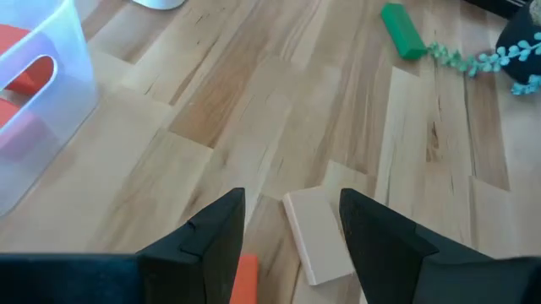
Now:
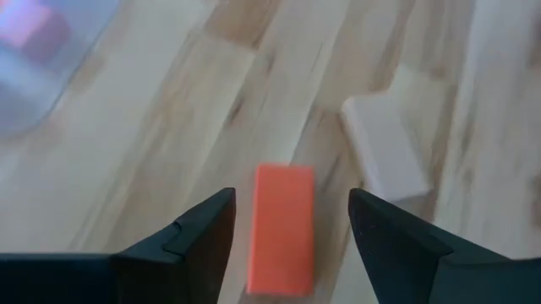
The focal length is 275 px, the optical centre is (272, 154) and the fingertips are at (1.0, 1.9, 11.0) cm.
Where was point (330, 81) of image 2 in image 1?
[275, 175]
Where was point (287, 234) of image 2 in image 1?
out of view
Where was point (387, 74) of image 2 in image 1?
[320, 172]
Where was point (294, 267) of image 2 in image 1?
out of view
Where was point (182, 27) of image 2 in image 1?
[149, 127]
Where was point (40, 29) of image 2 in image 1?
[23, 131]
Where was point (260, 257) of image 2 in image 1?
out of view
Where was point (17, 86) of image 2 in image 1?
out of view
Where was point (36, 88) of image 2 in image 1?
[10, 183]
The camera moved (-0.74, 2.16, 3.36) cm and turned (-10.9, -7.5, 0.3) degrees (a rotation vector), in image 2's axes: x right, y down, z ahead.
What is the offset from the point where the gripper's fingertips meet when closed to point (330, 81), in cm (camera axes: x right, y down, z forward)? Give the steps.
Match in image 1: (275, 175)
Lens distortion: small
With the camera's turn undone = (275, 175) rotated by (10.9, 7.5, -0.3) degrees = (311, 122)
Parallax in y = 122 − 81 = 41 px
Pixels from centre = 122 − 154 = -32 px
Depth = (focal length × move down − pixels from centre × move ahead) ÷ parallax = (275 × 2.16 − (-32) × 3.36) ÷ 41 = (594 − (-107.52)) ÷ 41 = 701.52 ÷ 41 = 17.1 cm
Right of the camera = (x − centre x) × depth ÷ focal length = (330 − 272) × 17.1 ÷ 275 = 3.6 cm
Down from the camera = (y − centre y) × depth ÷ focal length = (81 − 154) × 17.1 ÷ 275 = -4.5 cm
From the fingertips = (right, down, depth) − fingertips = (3.6, -4.5, 17.1) − (1.0, 1.9, 11.0) = (2.6, -6.4, 6.1) cm
Between the fingers? no
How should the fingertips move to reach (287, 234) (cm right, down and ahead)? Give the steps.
Match in image 1: out of view, so can't triangulate
Depth ≈ 13.0 cm
Right of the camera = (x − centre x) × depth ÷ focal length = (287 − 272) × 13.0 ÷ 275 = 0.7 cm
Down from the camera = (y − centre y) × depth ÷ focal length = (234 − 154) × 13.0 ÷ 275 = 3.8 cm
From the fingertips = (right, down, depth) − fingertips = (0.7, 3.8, 13.0) − (1.0, 1.9, 11.0) = (-0.3, 1.9, 2.0) cm
Between the fingers? no
